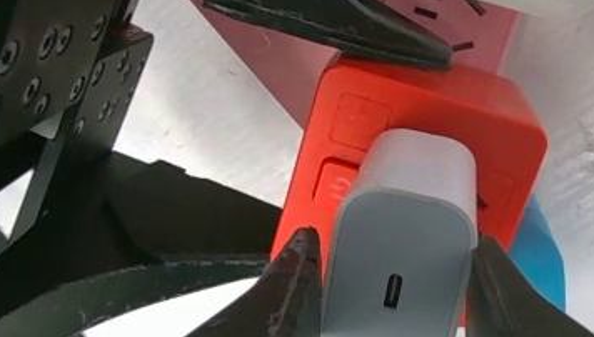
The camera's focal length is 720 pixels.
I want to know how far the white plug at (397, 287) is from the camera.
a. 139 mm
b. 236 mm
a

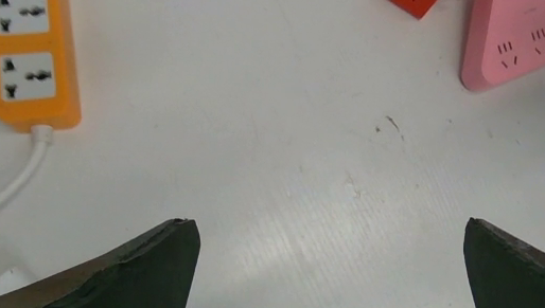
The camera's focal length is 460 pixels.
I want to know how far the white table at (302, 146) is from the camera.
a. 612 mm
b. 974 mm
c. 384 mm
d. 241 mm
c

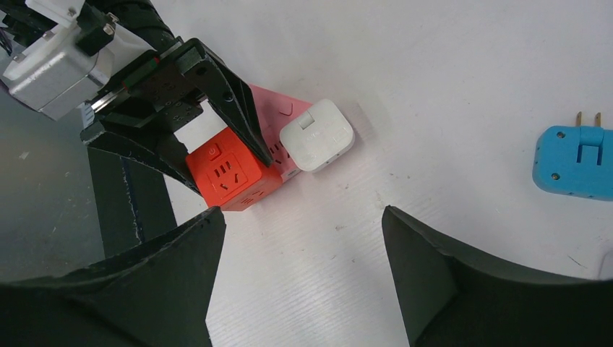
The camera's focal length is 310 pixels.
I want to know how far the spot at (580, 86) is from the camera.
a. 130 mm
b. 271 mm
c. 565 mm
b

